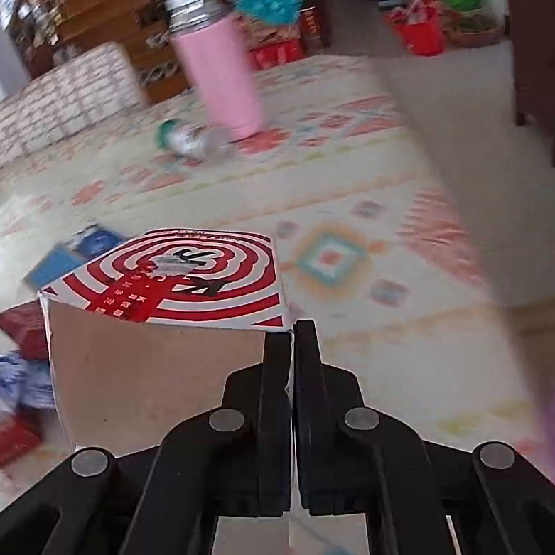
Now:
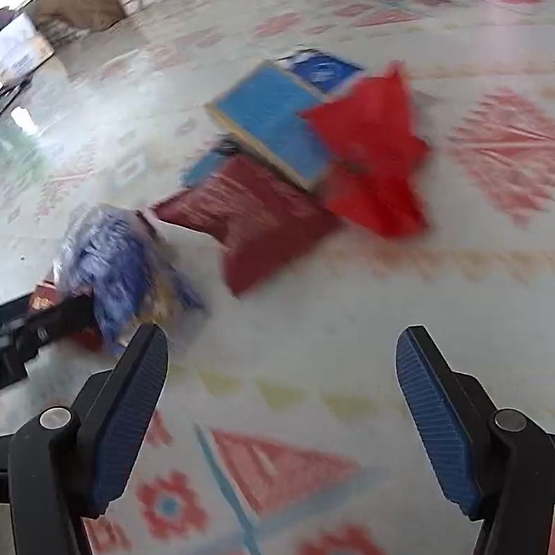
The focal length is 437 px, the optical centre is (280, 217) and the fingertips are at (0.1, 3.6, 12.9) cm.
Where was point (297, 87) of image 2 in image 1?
[75, 263]
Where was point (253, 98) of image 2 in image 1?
[49, 274]
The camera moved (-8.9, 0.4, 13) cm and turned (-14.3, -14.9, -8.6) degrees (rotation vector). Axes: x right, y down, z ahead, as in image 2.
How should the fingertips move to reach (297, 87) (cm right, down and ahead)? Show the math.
Same point in image 1: (75, 263)
Lens distortion: too large to triangulate
Depth ≈ 25.0 cm
Right of the camera ≈ 1.0 cm
Down from the camera ≈ -7.7 cm
Offset = (right, down, depth) − fingertips = (1.0, -7.7, 25.0) − (0.1, 3.6, 12.9) = (0.9, -11.3, 12.1) cm
Between the fingers? no
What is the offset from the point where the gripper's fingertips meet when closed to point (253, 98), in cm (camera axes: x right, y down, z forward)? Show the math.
Same point in image 1: (49, 274)
Lens distortion: too large to triangulate
Depth ≈ 25.0 cm
Right of the camera ≈ -1.6 cm
Down from the camera ≈ -7.0 cm
Offset = (right, down, depth) − fingertips = (-1.6, -7.0, 25.0) − (0.1, 3.6, 12.9) = (-1.7, -10.6, 12.1) cm
Between the fingers? no
